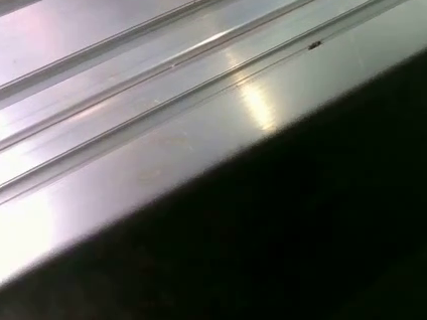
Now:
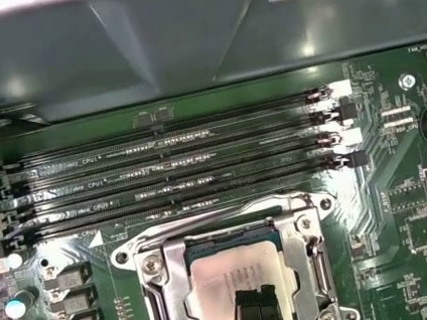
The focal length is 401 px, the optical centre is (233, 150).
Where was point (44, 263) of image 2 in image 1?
out of view
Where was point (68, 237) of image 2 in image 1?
out of view
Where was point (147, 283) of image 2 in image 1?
out of view
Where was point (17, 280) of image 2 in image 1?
out of view
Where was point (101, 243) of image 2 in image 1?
out of view
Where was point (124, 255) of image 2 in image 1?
out of view
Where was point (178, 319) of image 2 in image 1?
out of view
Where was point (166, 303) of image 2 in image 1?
out of view
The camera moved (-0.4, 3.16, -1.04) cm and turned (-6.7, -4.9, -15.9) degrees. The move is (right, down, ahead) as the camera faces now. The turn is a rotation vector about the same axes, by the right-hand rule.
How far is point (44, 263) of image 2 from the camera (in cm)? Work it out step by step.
Same point in image 1: out of view, so can't triangulate
Estimated depth ≈ 16.9 cm
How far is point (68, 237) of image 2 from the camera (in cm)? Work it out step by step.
Same point in image 1: out of view, so can't triangulate
Estimated depth ≈ 17.0 cm
